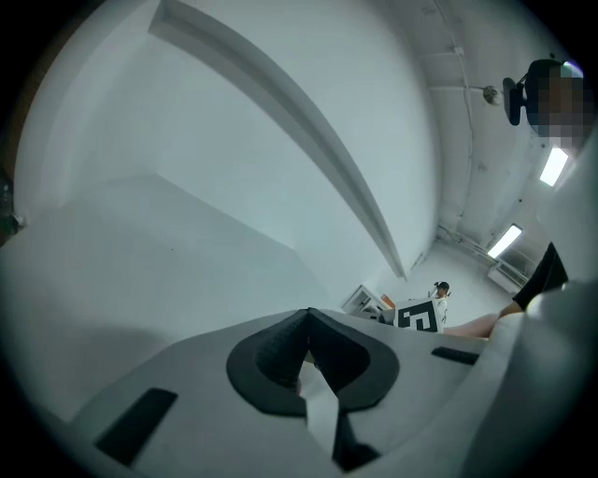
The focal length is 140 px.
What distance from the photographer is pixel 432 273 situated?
10.267 feet

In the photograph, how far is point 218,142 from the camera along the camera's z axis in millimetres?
568

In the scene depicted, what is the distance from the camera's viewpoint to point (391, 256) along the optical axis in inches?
87.03

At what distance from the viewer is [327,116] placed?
60.4 cm

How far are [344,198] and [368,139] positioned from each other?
1.591 ft

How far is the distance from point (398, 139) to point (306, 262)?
1364mm

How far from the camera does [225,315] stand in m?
0.25

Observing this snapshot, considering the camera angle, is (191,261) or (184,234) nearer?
(191,261)

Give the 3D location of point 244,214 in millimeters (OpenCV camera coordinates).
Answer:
(-364, -152, 818)

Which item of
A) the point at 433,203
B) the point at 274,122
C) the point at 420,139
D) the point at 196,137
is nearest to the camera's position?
the point at 196,137

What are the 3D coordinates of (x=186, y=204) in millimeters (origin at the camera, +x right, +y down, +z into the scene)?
(-505, -147, 497)

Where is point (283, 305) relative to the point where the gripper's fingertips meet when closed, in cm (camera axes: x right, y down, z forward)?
(-7.1, 15.5, 30.4)

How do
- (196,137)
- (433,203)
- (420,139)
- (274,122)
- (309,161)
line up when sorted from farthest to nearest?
(433,203), (420,139), (309,161), (274,122), (196,137)

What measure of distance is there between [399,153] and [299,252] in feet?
4.09

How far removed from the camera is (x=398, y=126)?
0.85 m

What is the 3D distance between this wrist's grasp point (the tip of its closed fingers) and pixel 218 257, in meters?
0.39

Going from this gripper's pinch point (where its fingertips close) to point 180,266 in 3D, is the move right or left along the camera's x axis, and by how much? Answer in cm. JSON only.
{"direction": "left", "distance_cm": 28.9}

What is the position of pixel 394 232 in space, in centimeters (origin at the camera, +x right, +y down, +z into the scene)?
(110.8, -7.5, 155.6)

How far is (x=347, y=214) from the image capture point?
1.23 m

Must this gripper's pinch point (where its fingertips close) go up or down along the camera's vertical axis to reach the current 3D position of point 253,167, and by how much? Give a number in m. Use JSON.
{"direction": "up", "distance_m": 0.453}

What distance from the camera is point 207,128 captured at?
50.9 centimetres

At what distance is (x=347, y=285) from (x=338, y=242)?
87.3 centimetres

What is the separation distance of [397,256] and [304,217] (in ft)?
6.33

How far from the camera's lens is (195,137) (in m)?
0.50

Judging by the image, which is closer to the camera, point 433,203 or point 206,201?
point 206,201

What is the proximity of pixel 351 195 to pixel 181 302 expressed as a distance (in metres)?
1.24
